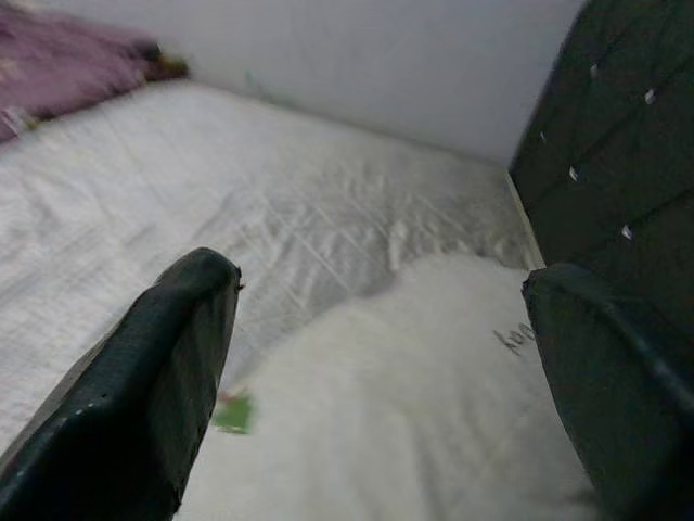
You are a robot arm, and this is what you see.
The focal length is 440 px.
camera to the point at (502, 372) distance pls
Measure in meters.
0.395
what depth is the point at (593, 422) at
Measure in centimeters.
7.8
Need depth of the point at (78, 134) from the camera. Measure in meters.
0.940
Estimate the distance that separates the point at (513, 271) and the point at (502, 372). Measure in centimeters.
20.9
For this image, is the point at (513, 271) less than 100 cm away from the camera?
Yep
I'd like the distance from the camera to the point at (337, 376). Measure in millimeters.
364
